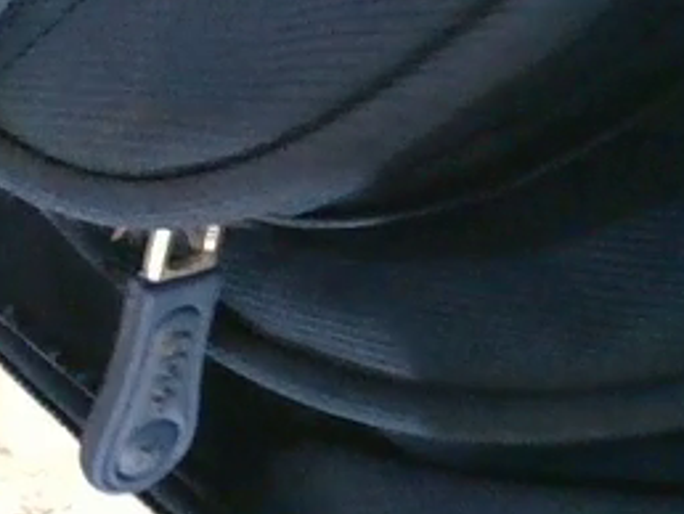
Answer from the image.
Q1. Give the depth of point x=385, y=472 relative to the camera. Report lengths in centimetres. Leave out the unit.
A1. 12.4

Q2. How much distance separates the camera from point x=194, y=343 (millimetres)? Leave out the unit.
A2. 111

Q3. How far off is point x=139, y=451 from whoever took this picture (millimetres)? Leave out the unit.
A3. 117

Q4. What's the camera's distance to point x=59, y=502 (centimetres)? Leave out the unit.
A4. 20.8

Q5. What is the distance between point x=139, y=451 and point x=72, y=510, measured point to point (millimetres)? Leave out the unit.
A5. 100

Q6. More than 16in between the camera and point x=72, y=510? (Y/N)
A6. N

